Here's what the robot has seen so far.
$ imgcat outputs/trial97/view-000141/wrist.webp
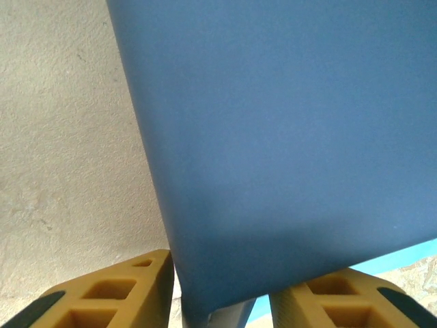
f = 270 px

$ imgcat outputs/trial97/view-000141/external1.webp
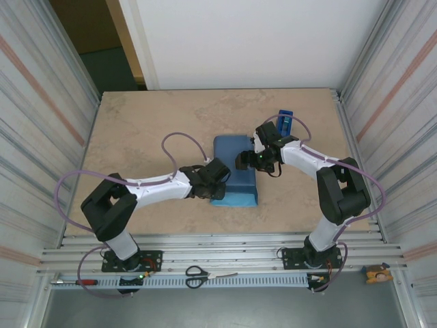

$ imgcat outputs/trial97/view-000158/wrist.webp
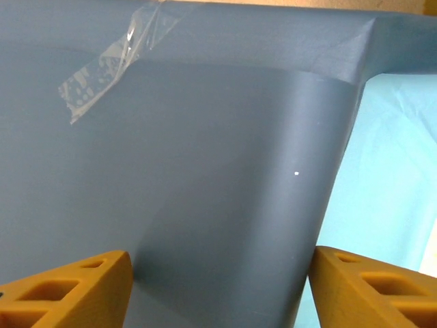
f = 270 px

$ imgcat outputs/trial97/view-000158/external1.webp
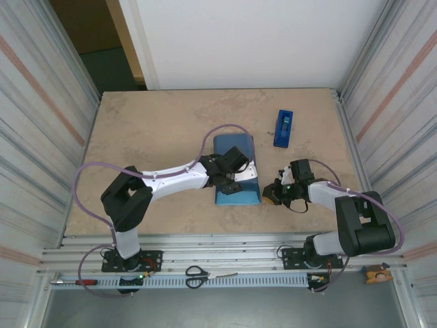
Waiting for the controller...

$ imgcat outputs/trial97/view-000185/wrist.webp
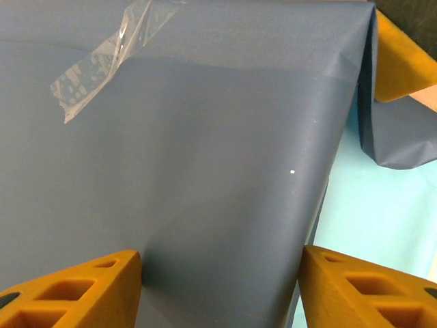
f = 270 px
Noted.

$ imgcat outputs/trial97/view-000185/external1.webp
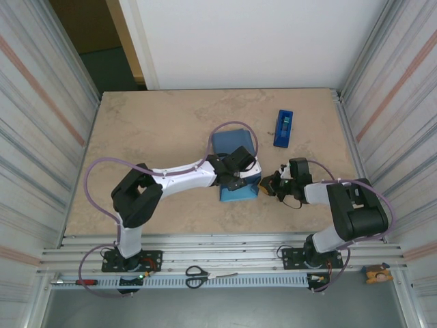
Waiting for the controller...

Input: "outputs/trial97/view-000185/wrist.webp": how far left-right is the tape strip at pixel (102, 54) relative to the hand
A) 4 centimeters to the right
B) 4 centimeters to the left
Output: B) 4 centimeters to the left
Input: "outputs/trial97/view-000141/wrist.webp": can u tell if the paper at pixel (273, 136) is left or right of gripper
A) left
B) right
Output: B) right
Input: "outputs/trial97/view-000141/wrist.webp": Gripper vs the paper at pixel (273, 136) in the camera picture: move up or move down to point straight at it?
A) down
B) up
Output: B) up
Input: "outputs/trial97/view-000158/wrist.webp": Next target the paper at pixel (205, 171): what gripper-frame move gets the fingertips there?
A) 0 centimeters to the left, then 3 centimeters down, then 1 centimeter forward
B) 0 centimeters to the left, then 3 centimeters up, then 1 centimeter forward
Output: B) 0 centimeters to the left, then 3 centimeters up, then 1 centimeter forward
